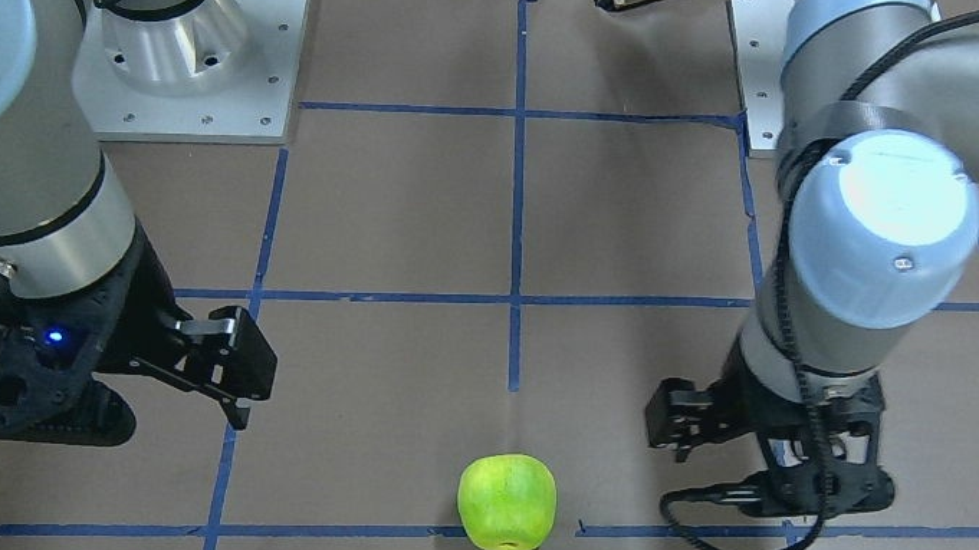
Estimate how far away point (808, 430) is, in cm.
91.2
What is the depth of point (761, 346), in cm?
95.4
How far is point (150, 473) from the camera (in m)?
0.865
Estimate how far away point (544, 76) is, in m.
1.116
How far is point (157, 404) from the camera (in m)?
0.902
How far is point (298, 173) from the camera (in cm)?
103.9
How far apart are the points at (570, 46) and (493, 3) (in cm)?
10.6
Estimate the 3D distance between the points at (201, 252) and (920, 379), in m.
0.706
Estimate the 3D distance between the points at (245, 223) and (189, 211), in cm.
5.8
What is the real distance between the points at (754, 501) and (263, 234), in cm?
54.4
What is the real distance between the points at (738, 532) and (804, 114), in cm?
43.5
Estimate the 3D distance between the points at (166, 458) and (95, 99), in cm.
43.1
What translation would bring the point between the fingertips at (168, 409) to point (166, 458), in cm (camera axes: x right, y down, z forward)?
-10.5, 4.9, 24.3
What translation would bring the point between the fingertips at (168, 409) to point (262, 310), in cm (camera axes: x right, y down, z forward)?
-4.8, -8.5, 32.4
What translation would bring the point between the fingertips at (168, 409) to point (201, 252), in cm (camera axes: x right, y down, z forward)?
-11.8, -14.6, 35.6
